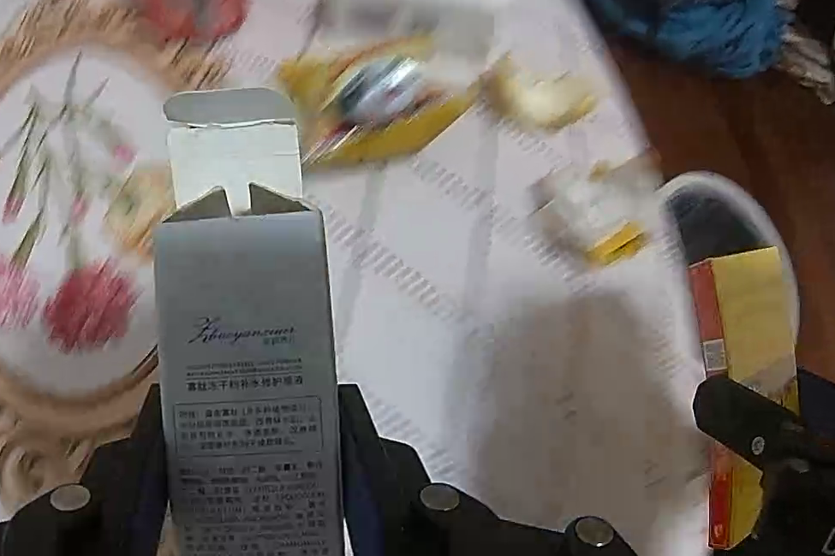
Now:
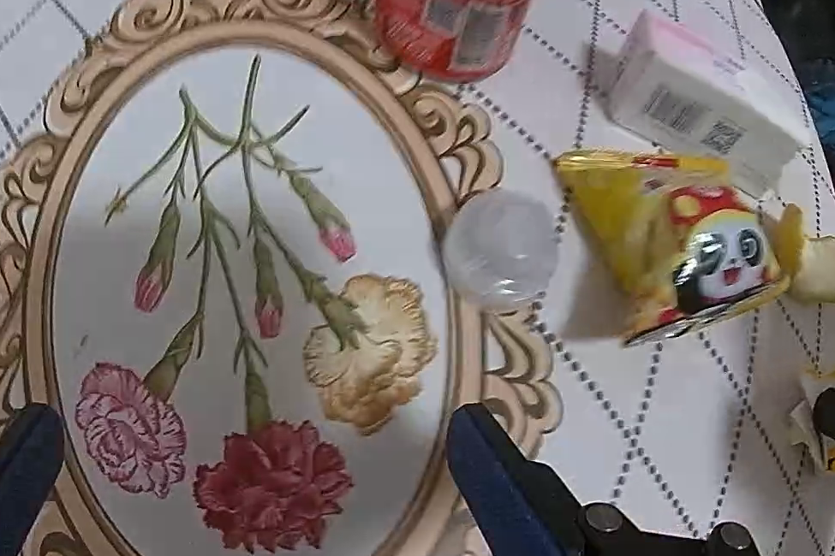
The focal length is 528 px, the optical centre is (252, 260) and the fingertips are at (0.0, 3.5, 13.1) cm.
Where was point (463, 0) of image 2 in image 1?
out of view
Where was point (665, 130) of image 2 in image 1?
[377, 29]
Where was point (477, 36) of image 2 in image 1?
[205, 4]
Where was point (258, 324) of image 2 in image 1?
[75, 213]
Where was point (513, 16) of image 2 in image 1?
out of view
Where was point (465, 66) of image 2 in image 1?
[205, 27]
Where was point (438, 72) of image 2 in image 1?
[193, 37]
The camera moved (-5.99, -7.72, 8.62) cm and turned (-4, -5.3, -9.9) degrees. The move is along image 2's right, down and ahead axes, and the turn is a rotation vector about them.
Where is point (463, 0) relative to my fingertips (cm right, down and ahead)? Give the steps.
Same point in image 1: out of view, so can't triangulate
Estimated depth ≈ 15.7 cm
Right of the camera ≈ 7.4 cm
Down from the camera ≈ -9.1 cm
Offset = (right, down, depth) - fingertips = (7.4, -9.1, 15.7) - (0.0, 3.5, 13.1) = (7.4, -12.6, 2.6) cm
Between the fingers? no
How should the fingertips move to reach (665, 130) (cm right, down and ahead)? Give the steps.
Same point in image 1: (377, 29)
Lens distortion: too large to triangulate
Estimated depth ≈ 17.2 cm
Right of the camera ≈ 18.0 cm
Down from the camera ≈ -5.7 cm
Offset = (right, down, depth) - fingertips = (18.0, -5.7, 17.2) - (0.0, 3.5, 13.1) = (18.0, -9.2, 4.1) cm
Between the fingers? no
